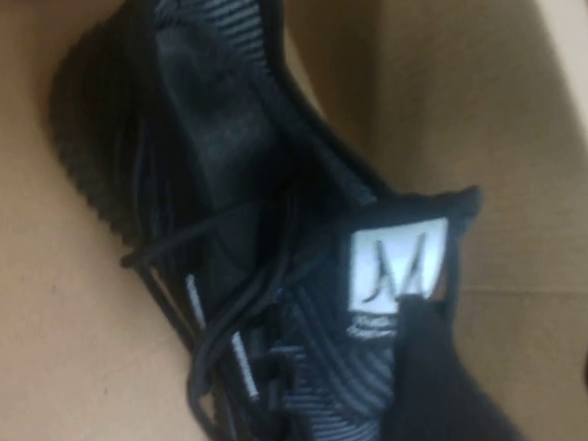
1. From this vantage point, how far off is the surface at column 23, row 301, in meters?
Roughly 0.219 meters from the viewpoint.
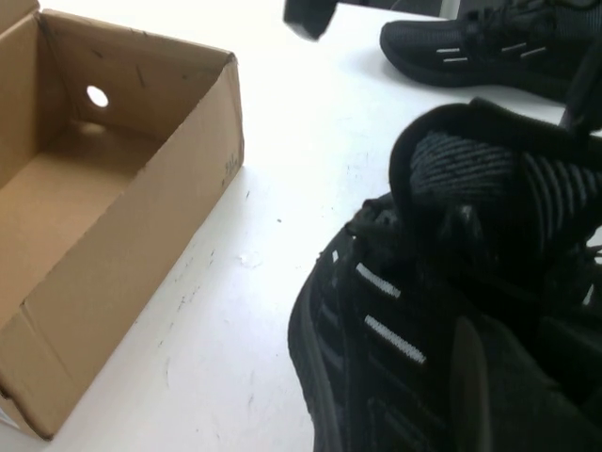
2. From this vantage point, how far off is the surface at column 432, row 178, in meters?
Roughly 0.146 meters from the viewpoint.
